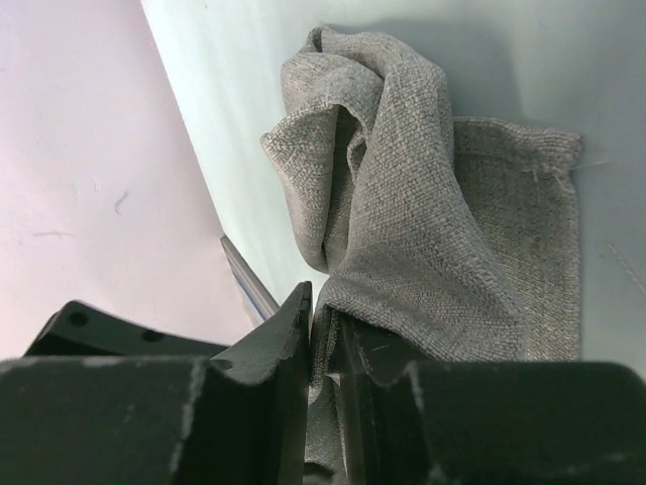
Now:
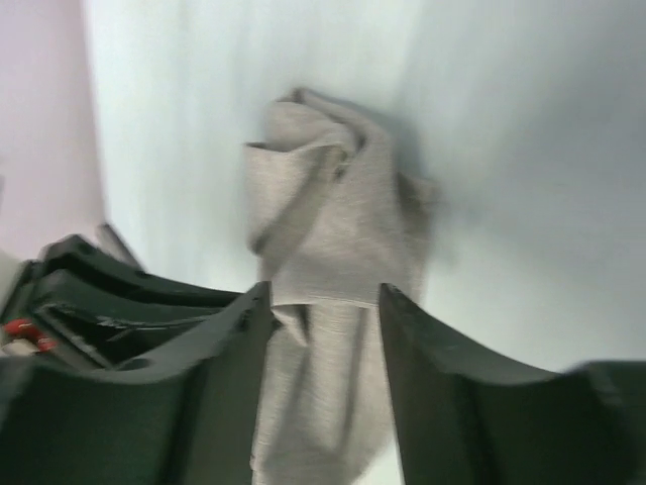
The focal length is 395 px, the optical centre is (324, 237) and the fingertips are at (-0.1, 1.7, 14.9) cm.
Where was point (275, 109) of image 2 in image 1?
[283, 72]
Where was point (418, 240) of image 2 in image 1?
[554, 250]
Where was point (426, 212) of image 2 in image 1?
[567, 193]
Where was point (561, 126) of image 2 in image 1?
out of view
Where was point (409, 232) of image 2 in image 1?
[531, 237]
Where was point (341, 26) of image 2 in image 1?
out of view
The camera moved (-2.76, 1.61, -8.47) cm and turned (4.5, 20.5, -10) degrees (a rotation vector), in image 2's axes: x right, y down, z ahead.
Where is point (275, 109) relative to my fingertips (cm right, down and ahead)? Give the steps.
Match in image 1: (283, 72)
Lens distortion: small
Corrected for the turn = (283, 72) rotated by (-4.5, -20.5, 10) degrees = (163, 76)
Shift in x = 163 - 275 = -112 px
Pixels from centre = 163 - 324 = -161 px
Depth = (focal length * move right - pixels from centre * move ahead) / shift = (395 * (-2.76) - (-161) * (-8.47)) / (-112) = (-1090.2 - 1363.67) / (-112) = -2453.87 / (-112) = 21.9 cm
Right of the camera = (x - centre x) * depth / focal length = (275 - 324) * 21.9 / 395 = -2.7 cm
Down from the camera = (y - centre y) * depth / focal length = (109 - 237) * 21.9 / 395 = -7.1 cm
From the fingertips = (right, down, depth) - fingertips = (-2.7, -7.1, 21.9) - (-0.1, 1.7, 14.9) = (-2.6, -8.8, 7.0) cm
Between the fingers? no
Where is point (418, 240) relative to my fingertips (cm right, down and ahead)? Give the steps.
Match in image 1: (554, 250)
Lens distortion: small
Corrected for the turn = (554, 250) rotated by (-4.5, -20.5, 10) degrees = (386, 302)
Shift in y = 302 - 240 = 62 px
Pixels from centre = 302 - 237 = 65 px
Depth = (focal length * move down - pixels from centre * move ahead) / shift = (395 * 1.61 - 65 * (-8.47)) / 62 = (635.95 - (-550.55)) / 62 = 1186.5 / 62 = 19.1 cm
Right of the camera = (x - centre x) * depth / focal length = (418 - 324) * 19.1 / 395 = 4.5 cm
Down from the camera = (y - centre y) * depth / focal length = (240 - 237) * 19.1 / 395 = 0.1 cm
From the fingertips = (right, down, depth) - fingertips = (4.5, 0.1, 19.1) - (-0.1, 1.7, 14.9) = (4.6, -1.6, 4.2) cm
Between the fingers? no
